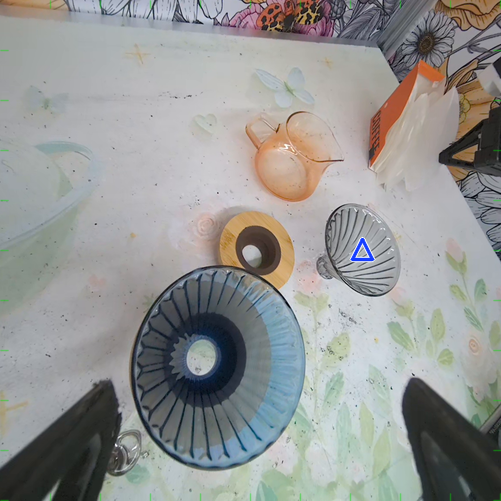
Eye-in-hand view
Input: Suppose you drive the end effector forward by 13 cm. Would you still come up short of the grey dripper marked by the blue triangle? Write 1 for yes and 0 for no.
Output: 1
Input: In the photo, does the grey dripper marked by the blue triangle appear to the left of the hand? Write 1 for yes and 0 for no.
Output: 0
